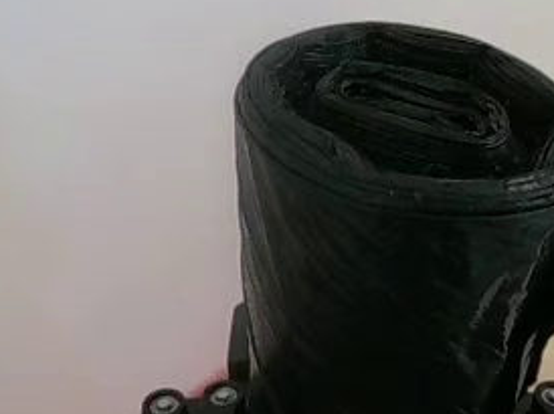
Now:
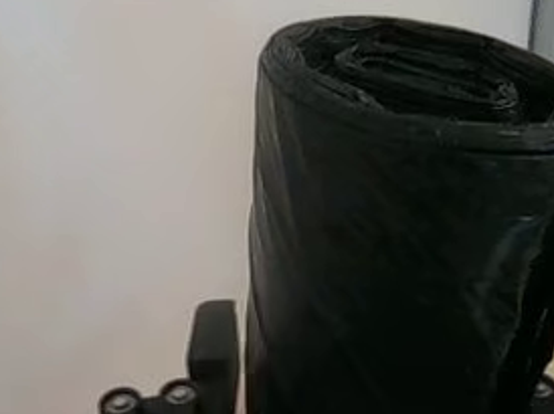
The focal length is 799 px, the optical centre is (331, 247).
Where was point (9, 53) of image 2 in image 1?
out of view
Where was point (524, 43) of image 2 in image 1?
out of view
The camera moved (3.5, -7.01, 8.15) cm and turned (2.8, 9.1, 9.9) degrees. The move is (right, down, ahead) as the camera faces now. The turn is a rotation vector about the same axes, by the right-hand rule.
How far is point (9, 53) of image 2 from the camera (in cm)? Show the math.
In image 1: out of view, so can't triangulate
Depth by eye ≈ 21.9 cm
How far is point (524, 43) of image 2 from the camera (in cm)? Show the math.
In image 1: out of view, so can't triangulate
Depth by eye ≈ 78.5 cm
